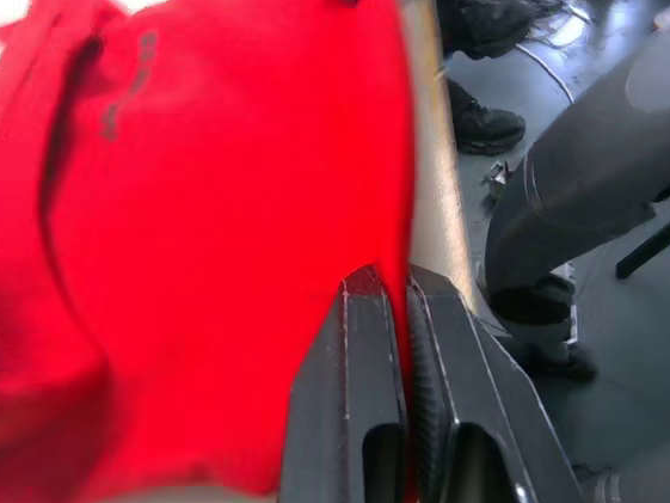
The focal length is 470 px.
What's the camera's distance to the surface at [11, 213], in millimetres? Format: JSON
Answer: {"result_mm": 154}
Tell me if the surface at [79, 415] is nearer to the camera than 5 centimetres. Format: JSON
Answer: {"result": false}
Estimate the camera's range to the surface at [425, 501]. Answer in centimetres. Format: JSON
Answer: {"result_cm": 6.7}
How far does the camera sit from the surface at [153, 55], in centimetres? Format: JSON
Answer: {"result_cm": 17.0}
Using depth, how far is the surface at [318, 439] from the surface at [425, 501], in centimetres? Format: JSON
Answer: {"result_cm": 2.1}
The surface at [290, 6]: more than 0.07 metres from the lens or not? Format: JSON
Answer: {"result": true}
